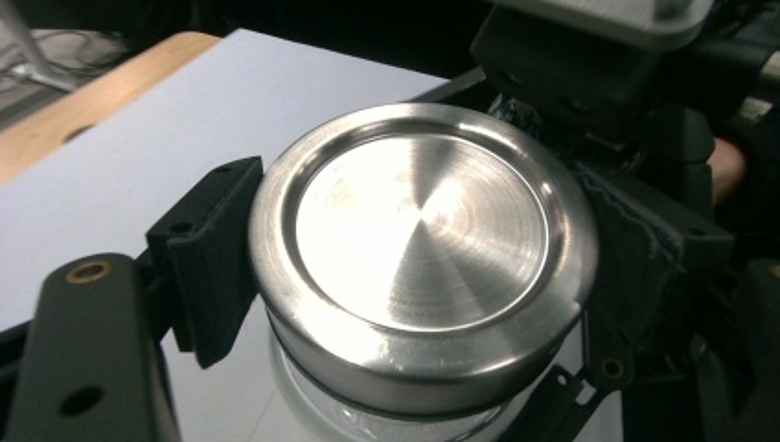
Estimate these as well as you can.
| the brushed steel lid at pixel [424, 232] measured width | 69 millimeters |
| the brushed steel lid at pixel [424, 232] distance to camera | 85 millimeters |
